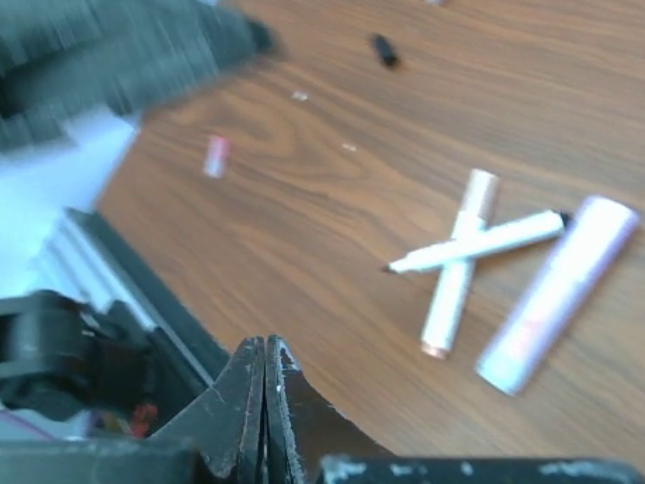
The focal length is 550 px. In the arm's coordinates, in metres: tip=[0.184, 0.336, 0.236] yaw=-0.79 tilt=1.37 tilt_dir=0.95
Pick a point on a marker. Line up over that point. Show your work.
Marker: pixel (547, 225)
Going straight down, the gripper lands at: (516, 447)
Error right in the image: about 0.042 m
Error up in the image: about 0.120 m
Image right, in the arm's axes = (cos(yaw), sin(yaw)) = (cos(-0.79), sin(-0.79)) = (0.704, -0.710)
Image up, in the arm's axes = (-sin(yaw), cos(yaw)) = (0.710, 0.704)
Move = error right * image right + error up * image up = 0.042 * (0.704, -0.710) + 0.120 * (0.710, 0.704) = (0.115, 0.055) m
Goal = tip + move = (0.184, 0.336) + (0.115, 0.055) = (0.299, 0.391) m
Distance to move = sqrt(0.115^2 + 0.055^2) = 0.127 m
Lined up before moving (within 0.02 m)? 0.127 >= 0.02, so no
